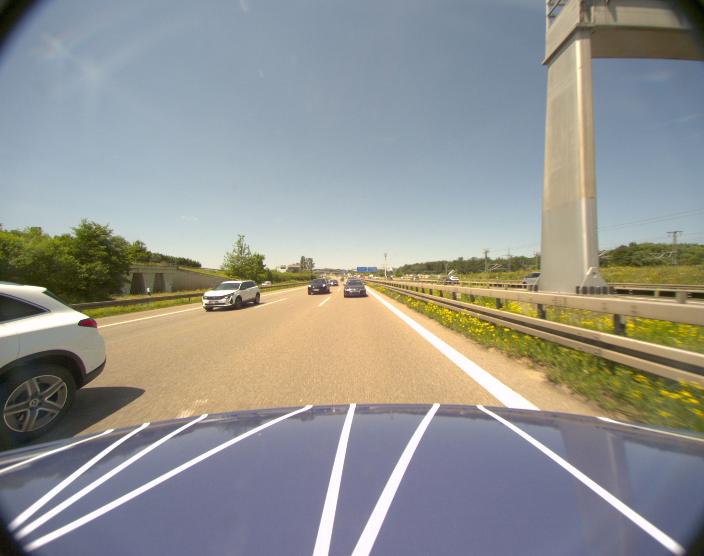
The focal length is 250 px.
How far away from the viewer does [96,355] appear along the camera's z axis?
10.3 ft

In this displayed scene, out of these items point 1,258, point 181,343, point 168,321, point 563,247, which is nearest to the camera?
point 563,247

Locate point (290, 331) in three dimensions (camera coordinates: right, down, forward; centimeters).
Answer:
(-205, 164, 804)

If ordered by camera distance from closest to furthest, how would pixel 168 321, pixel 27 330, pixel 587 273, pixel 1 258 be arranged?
1. pixel 27 330
2. pixel 587 273
3. pixel 168 321
4. pixel 1 258

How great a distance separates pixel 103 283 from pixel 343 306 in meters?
21.8

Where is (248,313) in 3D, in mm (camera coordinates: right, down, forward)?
(-5373, 1697, 12646)

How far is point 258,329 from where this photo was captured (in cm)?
839

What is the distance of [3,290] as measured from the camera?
1653cm

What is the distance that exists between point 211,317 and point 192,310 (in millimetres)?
4353

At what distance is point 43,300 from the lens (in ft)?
9.61

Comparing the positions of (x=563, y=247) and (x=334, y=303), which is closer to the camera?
(x=563, y=247)

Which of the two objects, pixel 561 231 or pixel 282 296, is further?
pixel 282 296

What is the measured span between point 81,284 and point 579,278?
30.3m

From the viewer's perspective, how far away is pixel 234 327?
9085mm

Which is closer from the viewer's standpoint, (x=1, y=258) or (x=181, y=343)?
(x=181, y=343)

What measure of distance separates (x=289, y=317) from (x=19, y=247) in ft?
70.3

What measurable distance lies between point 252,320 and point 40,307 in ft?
25.5

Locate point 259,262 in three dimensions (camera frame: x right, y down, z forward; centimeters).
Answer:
(-2074, -397, 5446)

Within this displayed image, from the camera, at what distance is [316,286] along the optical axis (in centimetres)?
2449

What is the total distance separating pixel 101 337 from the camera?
326cm

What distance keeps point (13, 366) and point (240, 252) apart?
46516 millimetres

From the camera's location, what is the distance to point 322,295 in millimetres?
24778

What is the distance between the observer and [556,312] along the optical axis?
3.92 metres
